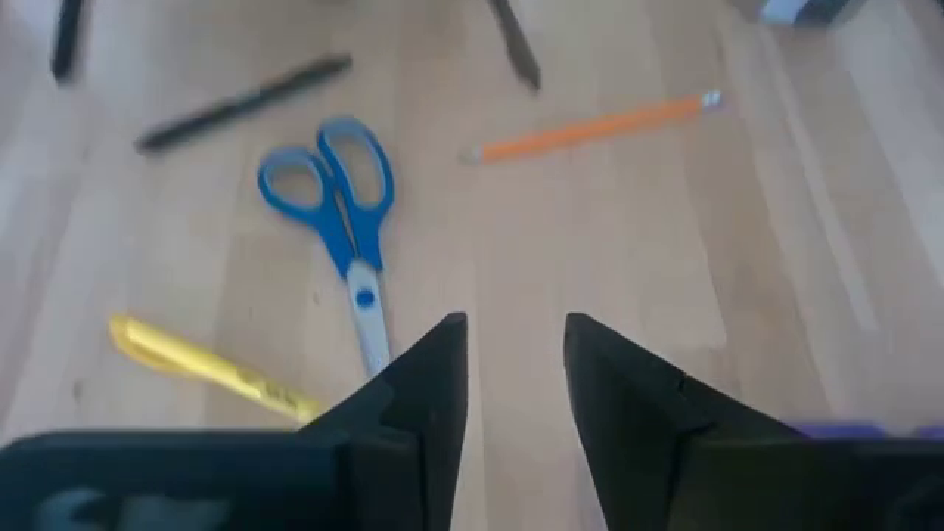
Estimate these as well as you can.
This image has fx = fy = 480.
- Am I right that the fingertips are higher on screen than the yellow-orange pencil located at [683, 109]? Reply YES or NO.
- NO.
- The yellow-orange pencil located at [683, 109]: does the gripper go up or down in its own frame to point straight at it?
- Up.
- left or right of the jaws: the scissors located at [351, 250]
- Left.
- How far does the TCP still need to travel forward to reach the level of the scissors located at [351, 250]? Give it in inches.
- 6.2 in.
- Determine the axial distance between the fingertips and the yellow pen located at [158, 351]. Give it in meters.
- 0.111 m.
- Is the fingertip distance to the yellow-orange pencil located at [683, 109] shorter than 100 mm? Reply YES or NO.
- NO.
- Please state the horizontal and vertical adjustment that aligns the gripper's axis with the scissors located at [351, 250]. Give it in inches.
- Left by 3.1 in / down by 1.2 in.
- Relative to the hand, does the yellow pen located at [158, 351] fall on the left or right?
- Left.
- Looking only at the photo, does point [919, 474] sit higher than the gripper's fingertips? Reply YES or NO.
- NO.
